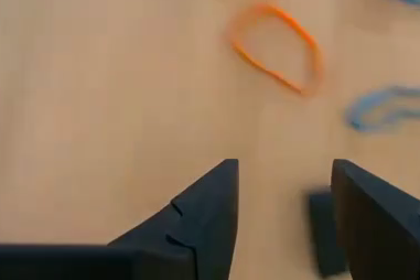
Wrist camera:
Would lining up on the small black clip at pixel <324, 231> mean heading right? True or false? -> True.
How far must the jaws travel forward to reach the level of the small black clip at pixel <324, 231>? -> Roughly 8.6 cm.
